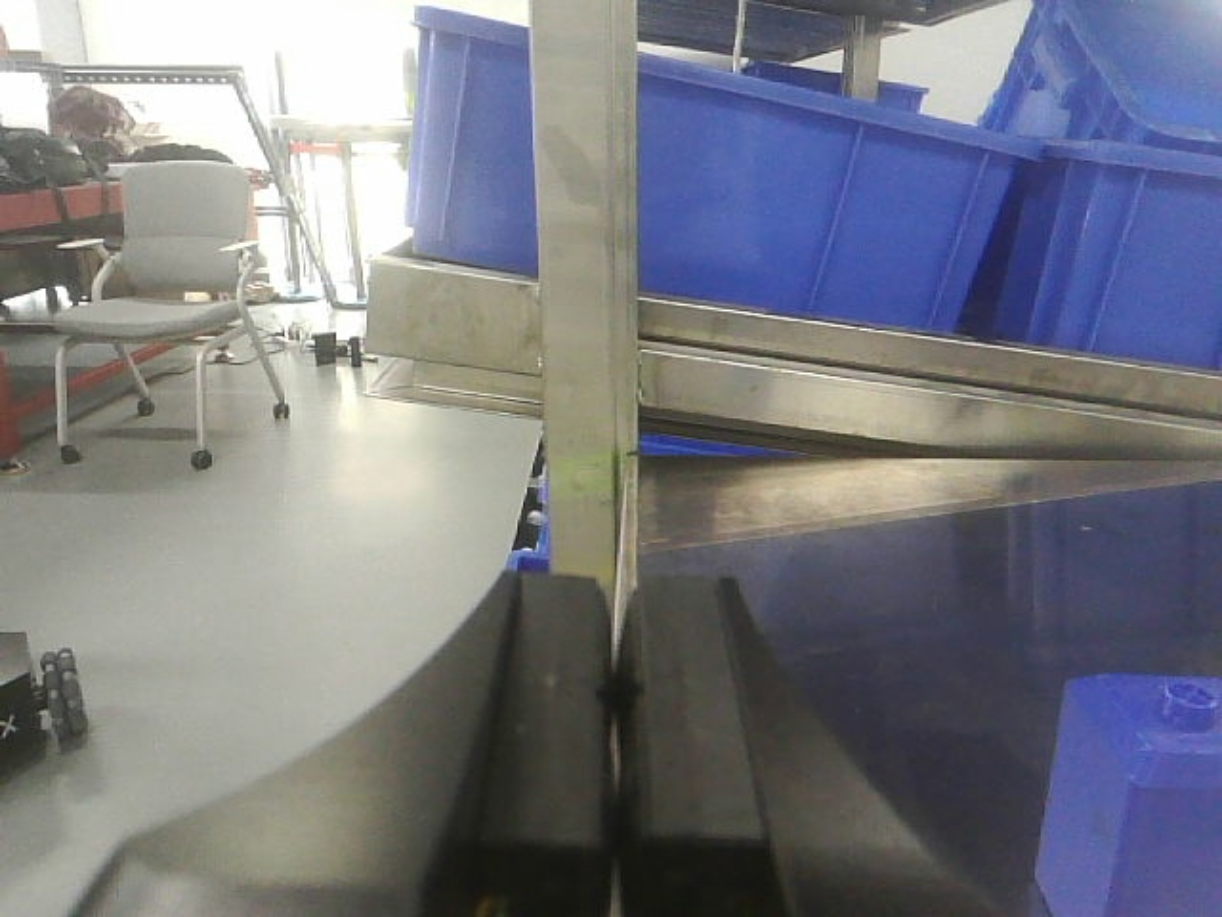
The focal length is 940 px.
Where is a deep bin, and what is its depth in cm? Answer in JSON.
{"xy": [1114, 272], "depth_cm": 66.5}
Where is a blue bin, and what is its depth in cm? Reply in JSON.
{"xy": [795, 201], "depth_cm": 69.7}
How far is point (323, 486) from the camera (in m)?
2.266
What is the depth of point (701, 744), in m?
0.083
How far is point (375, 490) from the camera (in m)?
2.239
